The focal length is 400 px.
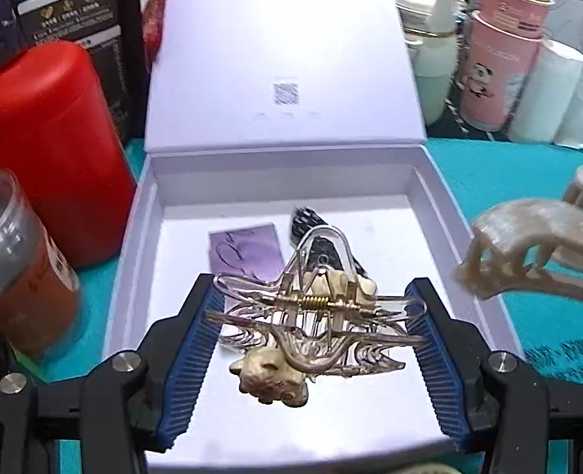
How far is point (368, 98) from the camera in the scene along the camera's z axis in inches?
12.18

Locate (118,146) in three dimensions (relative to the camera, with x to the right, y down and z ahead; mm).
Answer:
(-129, -64, 275)

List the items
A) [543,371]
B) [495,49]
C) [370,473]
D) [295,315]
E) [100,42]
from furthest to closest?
[495,49] → [100,42] → [543,371] → [370,473] → [295,315]

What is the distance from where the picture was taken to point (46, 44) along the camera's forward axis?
226 mm

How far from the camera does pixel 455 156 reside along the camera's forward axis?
0.38 m

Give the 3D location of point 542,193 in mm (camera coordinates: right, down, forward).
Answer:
(252, -36, 348)

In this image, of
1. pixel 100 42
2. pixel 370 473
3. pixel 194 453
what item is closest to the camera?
pixel 370 473

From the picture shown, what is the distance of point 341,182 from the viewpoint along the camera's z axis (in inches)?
12.97

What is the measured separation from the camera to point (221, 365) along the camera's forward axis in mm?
247

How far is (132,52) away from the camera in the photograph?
0.32 metres

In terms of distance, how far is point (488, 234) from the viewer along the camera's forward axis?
101mm

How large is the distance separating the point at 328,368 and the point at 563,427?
0.06m

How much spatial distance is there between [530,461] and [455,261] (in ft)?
0.75

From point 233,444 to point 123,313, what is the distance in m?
0.10

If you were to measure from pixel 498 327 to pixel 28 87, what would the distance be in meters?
0.32

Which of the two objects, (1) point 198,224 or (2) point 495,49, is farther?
(2) point 495,49

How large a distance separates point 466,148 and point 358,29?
0.17 m

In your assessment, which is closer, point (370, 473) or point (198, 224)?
point (370, 473)

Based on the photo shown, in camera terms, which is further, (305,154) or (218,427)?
(305,154)

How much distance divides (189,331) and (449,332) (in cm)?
6.4

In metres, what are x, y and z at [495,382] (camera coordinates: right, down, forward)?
(0.042, 0.032, 0.073)

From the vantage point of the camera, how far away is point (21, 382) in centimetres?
7.1

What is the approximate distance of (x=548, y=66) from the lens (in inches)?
13.55
